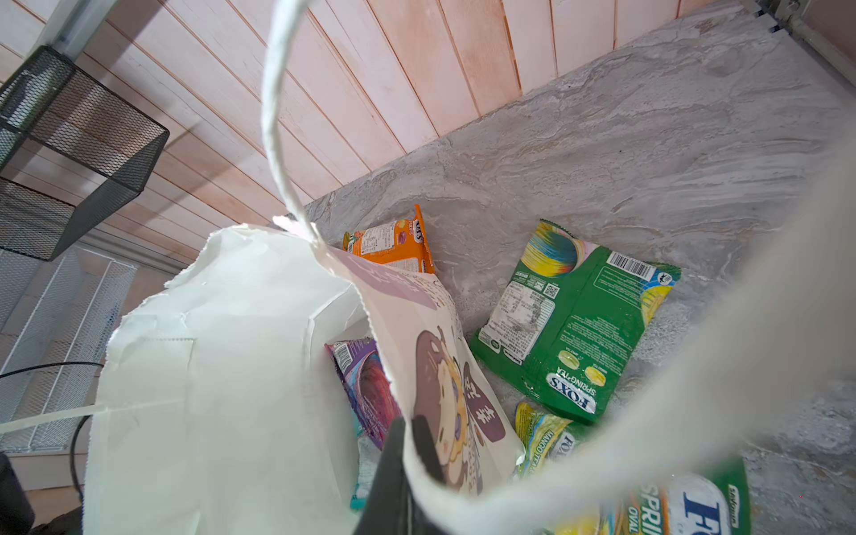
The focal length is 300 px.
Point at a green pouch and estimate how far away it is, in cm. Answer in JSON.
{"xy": [557, 340], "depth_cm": 29.4}
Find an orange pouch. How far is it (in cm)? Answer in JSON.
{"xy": [393, 244], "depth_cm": 43.1}
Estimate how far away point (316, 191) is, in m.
0.632
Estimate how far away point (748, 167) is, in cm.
28.4
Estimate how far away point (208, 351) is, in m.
0.246
